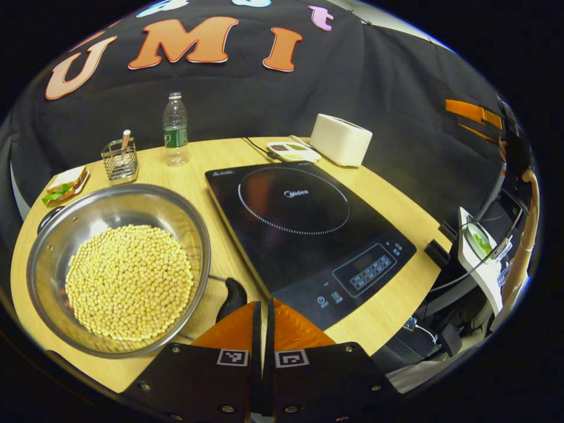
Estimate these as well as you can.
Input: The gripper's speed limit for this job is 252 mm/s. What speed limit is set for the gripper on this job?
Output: 252 mm/s
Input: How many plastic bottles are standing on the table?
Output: One bottle
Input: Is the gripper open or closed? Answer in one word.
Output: Closed
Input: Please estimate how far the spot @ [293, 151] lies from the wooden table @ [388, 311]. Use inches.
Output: 21.0 inches
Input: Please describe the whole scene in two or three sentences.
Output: A light wooden table holds a black cooktop, a large metal pan full of small round yellowish pieces, a clear bottle, a wire holder and a white box-shaped appliance. Behind it hangs a dark backdrop with large colourful letters on it. Orange gripper fingers show at the bottom of the view.
